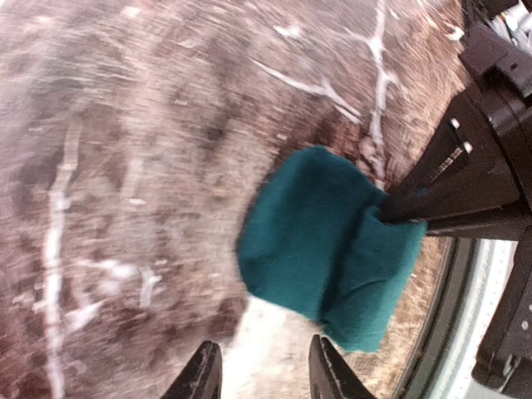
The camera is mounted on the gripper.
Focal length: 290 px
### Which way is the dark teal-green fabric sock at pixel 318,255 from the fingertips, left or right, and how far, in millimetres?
Right 27 millimetres

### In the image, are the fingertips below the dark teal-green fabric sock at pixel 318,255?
Yes

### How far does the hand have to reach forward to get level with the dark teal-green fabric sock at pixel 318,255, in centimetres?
5.3 centimetres

